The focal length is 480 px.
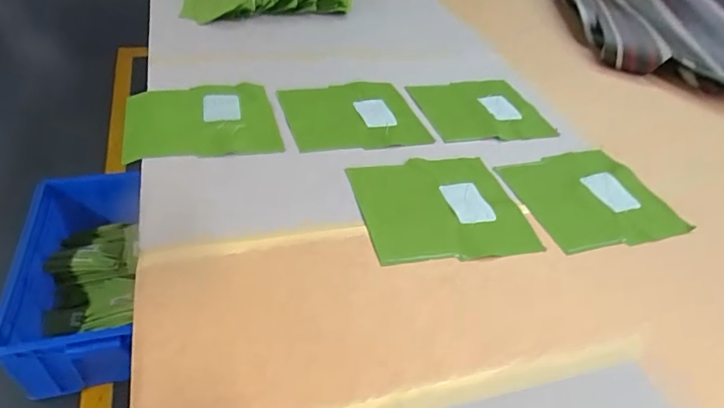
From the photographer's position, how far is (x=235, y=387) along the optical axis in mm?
326

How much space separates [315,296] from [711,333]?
32.7 cm

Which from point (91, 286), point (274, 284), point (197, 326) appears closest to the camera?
point (197, 326)

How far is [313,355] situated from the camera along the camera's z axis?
1.148ft

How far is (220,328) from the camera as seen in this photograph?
359mm

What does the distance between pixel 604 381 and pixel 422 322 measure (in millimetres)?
141

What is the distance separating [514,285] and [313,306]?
0.587 ft

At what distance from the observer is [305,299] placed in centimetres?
38.5

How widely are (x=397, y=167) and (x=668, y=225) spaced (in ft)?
0.959

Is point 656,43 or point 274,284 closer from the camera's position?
point 274,284

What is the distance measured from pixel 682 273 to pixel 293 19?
650 mm

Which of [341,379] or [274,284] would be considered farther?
[274,284]

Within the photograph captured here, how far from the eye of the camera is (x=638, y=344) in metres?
0.386

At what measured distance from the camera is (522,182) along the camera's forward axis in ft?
1.743

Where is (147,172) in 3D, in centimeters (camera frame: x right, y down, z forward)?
(-21.1, -3.1, 47.3)

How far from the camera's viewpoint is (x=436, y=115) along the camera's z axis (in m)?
0.649

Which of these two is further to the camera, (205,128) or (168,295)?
(205,128)

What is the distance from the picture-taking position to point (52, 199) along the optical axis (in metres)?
1.239

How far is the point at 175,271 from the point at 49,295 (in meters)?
0.908

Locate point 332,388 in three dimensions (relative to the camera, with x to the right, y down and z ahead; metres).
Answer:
(-0.020, 0.128, 0.332)

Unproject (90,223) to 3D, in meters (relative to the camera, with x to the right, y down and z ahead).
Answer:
(-0.721, 0.052, 1.273)

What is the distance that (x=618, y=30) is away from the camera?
80.0cm

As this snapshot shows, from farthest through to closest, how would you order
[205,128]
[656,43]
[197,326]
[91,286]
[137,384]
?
[91,286] > [656,43] > [205,128] > [197,326] > [137,384]
